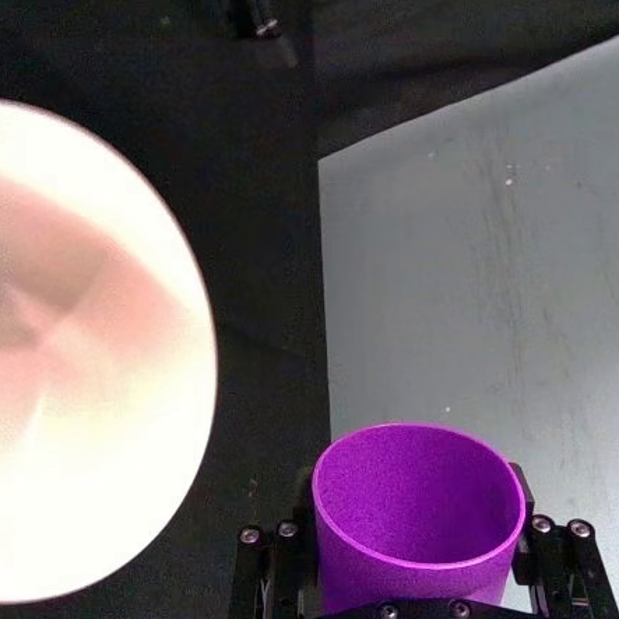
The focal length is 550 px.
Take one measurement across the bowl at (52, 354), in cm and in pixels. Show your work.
Actual size ≈ 13.4 cm
Opposite edges: (71, 125), (71, 593)
Apparent size = 593 - 125 = 468 px
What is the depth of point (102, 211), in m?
0.20
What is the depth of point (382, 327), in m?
0.83
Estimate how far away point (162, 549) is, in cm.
28.1
